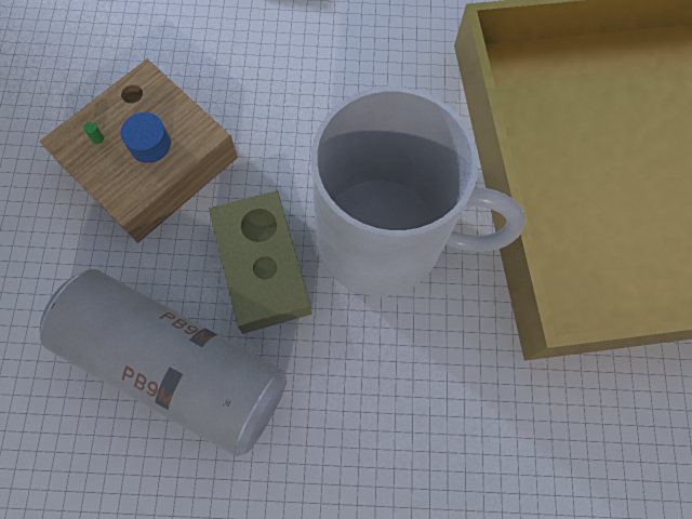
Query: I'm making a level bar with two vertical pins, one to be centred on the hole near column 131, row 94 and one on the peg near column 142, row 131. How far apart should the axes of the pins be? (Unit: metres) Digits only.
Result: 0.040
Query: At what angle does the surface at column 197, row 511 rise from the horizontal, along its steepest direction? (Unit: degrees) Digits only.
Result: 0
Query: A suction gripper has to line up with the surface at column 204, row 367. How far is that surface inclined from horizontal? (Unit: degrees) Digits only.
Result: 13
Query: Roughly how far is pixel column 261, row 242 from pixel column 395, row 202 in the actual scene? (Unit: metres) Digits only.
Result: 0.095
